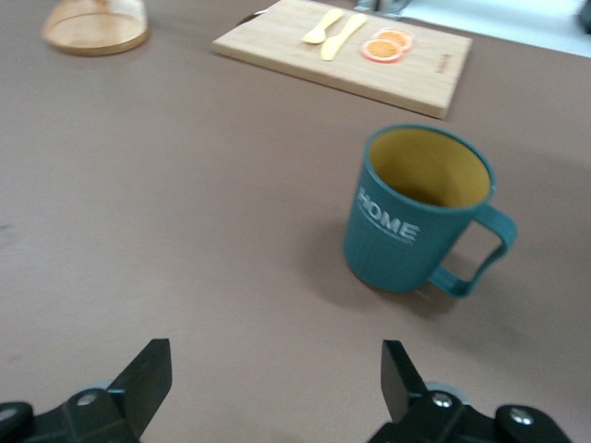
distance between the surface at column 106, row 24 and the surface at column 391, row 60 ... 42.5 centimeters
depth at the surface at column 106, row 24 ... 53.2 centimeters
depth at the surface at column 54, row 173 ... 33.1 centimeters
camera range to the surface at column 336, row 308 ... 26.0 centimeters
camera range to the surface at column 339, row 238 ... 30.3 centimeters
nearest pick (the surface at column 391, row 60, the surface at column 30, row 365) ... the surface at column 30, row 365
